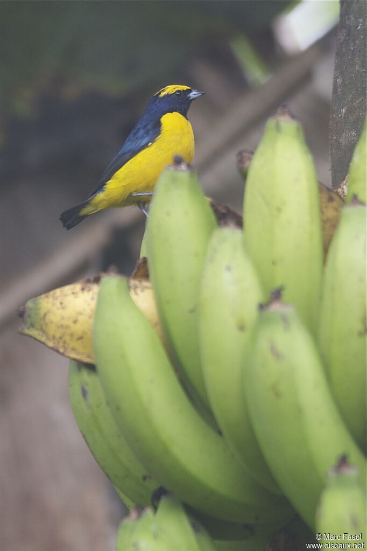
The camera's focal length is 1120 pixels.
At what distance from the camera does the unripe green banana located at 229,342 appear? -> 63.1 centimeters
